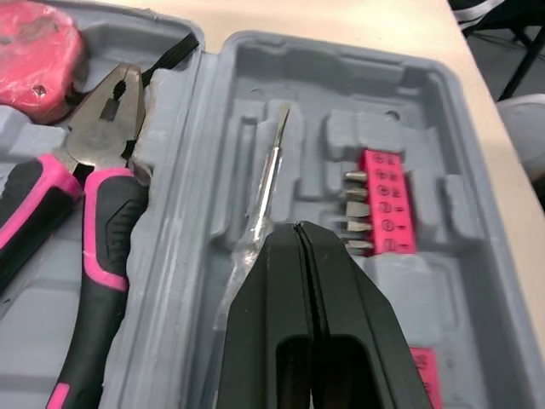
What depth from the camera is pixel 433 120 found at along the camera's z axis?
0.539ft

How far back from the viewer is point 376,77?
169 millimetres

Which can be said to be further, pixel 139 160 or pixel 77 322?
pixel 139 160

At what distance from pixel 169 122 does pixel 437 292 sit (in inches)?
5.00

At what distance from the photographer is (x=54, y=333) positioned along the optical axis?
101 mm

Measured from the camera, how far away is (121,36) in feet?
0.520

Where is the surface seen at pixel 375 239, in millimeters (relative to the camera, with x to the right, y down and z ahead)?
(37, 13, 123)

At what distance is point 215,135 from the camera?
0.134 meters

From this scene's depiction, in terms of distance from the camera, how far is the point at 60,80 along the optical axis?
0.449 ft

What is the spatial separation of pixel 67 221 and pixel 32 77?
63 mm

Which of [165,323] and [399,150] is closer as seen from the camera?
[165,323]

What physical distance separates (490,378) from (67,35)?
0.214m

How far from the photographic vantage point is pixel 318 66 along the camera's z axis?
0.552 feet

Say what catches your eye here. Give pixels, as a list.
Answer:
- clear-handled screwdriver (268, 182)

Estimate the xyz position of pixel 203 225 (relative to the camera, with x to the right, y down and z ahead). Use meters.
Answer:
(-0.024, 0.007, 0.115)

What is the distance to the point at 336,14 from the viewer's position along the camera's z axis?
0.707ft

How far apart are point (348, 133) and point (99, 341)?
0.119 m

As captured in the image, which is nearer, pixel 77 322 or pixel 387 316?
pixel 387 316
